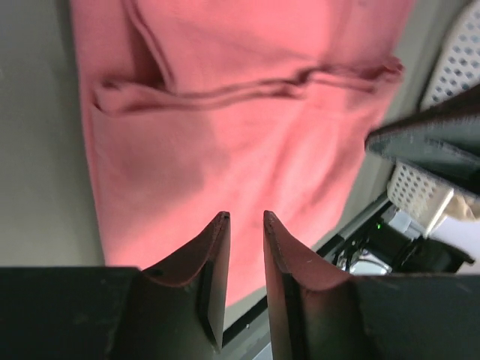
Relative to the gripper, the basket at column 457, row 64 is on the right.
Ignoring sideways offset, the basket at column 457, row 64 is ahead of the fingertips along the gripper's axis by twenty-two centimetres.
